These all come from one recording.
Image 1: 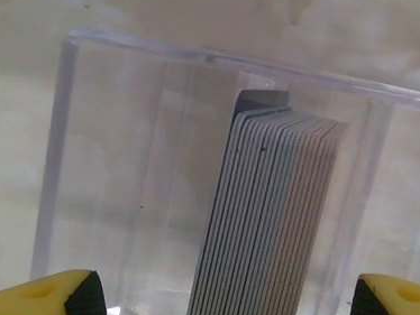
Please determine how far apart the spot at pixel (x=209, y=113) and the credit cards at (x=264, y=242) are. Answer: 6.6 cm
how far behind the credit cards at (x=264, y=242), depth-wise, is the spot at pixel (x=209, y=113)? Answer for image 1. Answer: 5.7 cm
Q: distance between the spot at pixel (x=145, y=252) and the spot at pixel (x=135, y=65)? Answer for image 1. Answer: 6.4 cm
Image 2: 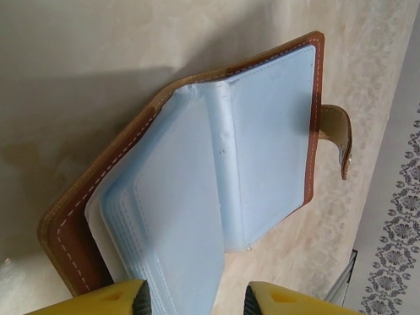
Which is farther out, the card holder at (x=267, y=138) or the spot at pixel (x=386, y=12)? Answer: the spot at pixel (x=386, y=12)
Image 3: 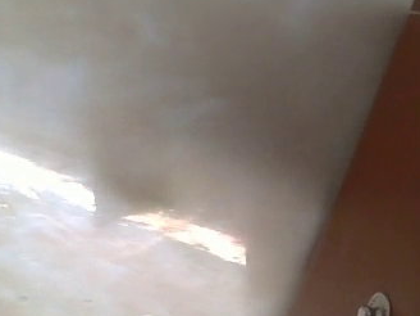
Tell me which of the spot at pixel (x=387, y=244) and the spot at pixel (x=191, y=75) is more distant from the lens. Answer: the spot at pixel (x=191, y=75)
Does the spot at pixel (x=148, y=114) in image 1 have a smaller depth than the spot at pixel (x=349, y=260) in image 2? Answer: yes
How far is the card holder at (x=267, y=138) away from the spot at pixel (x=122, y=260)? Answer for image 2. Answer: 9.0 cm
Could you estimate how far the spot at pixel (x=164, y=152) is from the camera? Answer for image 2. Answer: 9.8 cm
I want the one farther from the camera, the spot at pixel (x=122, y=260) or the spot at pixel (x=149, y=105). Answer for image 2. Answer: the spot at pixel (x=149, y=105)
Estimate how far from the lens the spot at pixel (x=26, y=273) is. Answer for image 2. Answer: 9.4 cm
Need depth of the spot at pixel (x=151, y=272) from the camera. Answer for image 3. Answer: 13.5 cm
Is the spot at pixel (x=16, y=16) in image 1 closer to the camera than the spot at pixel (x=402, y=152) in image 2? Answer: yes
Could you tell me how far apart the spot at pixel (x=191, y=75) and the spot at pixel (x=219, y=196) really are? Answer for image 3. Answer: 3.1 cm
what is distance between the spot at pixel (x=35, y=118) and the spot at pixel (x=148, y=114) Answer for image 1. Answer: 3.7 cm
